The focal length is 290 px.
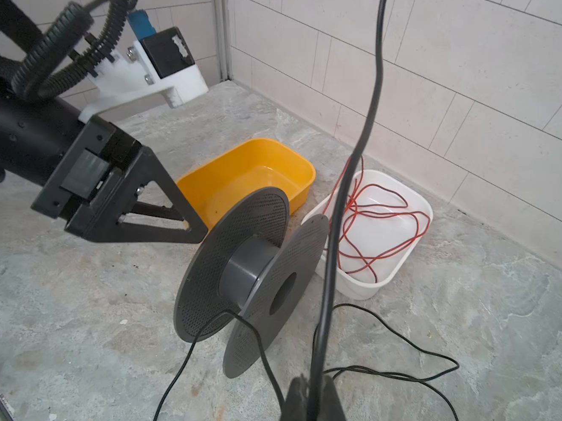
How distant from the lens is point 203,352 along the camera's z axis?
38.4 cm

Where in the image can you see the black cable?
[378, 91]

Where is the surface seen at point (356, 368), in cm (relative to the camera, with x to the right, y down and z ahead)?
(10.5, 20.6, 37.5)

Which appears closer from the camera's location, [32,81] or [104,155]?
[32,81]

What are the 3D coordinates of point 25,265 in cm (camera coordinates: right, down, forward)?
(-36.7, 7.7, 45.9)

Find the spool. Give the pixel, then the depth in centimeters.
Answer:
(247, 265), 29.7 centimeters

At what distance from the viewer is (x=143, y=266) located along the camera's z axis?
0.466 m

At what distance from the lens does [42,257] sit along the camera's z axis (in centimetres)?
47.0

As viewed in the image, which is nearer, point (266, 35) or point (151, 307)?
point (151, 307)

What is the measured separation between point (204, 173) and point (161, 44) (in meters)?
0.318

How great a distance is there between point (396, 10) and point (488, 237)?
1.502 feet

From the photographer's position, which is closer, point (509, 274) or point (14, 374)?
point (14, 374)

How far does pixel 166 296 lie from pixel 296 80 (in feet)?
1.949

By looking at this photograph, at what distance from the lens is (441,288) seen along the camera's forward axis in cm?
46.4

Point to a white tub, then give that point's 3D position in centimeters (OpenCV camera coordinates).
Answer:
(374, 234), at (18.1, 4.5, 52.9)

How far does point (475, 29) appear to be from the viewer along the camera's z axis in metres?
0.470

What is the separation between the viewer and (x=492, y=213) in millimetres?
577

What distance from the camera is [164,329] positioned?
0.403m

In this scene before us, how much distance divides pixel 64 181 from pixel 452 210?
651 millimetres

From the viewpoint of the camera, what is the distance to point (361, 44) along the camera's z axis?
0.619 metres
